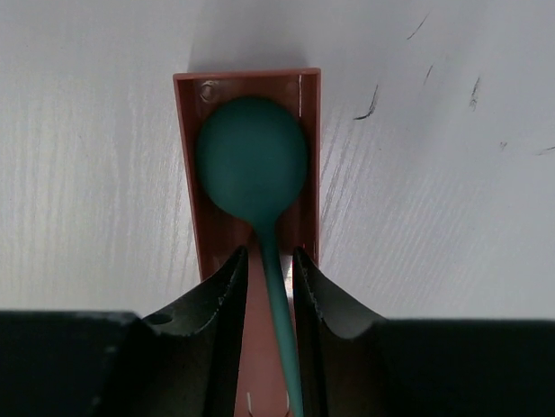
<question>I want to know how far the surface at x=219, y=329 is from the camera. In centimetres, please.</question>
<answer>Around 7.0 centimetres</answer>
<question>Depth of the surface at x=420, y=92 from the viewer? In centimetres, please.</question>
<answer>Around 13.5 centimetres</answer>
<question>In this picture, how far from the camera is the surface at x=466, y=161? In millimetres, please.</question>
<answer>Around 146 millimetres</answer>
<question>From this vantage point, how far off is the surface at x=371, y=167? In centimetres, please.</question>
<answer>Around 14.5 centimetres</answer>
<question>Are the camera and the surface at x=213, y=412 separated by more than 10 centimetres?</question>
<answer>No</answer>
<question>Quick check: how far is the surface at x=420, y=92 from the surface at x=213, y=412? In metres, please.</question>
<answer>Around 0.127 metres</answer>
